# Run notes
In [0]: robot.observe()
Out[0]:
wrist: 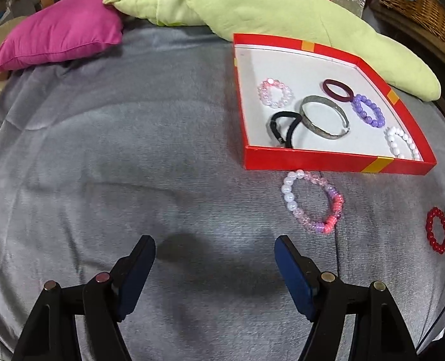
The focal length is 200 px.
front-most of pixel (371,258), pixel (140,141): pixel (371,258)
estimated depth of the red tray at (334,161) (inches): 5.8
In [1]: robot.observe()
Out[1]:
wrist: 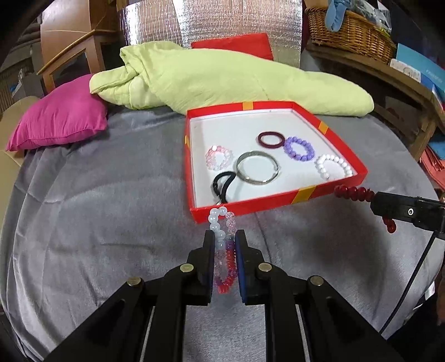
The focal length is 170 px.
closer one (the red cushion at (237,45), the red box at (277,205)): red box
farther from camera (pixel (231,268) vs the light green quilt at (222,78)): light green quilt at (222,78)
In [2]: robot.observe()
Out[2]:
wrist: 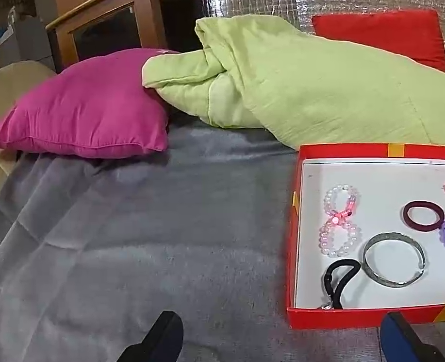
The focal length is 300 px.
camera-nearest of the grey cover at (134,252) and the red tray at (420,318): red tray
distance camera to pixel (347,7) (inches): 31.4
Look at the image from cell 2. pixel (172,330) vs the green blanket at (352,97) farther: green blanket at (352,97)
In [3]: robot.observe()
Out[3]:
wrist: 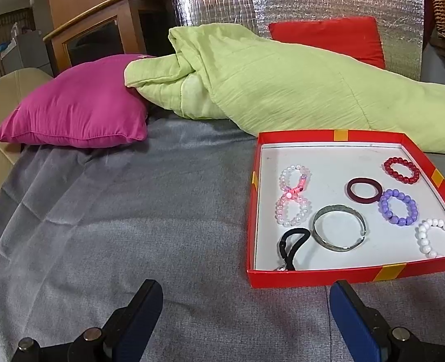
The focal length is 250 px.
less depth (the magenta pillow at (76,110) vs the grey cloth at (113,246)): grey cloth
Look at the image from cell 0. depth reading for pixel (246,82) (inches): 9.0
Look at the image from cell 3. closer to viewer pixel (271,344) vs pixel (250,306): pixel (271,344)
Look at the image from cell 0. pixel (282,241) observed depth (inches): 4.0
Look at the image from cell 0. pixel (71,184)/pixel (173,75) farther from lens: pixel (173,75)
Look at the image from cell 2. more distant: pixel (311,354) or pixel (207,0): pixel (207,0)
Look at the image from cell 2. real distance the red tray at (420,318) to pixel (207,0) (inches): 42.8
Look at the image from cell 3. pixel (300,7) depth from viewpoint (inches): 30.3
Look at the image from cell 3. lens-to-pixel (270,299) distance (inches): 8.2
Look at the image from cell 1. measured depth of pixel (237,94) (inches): 14.2
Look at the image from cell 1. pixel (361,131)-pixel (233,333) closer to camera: pixel (233,333)
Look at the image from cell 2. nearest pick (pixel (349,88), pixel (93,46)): pixel (349,88)
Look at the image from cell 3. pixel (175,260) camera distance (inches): 10.5
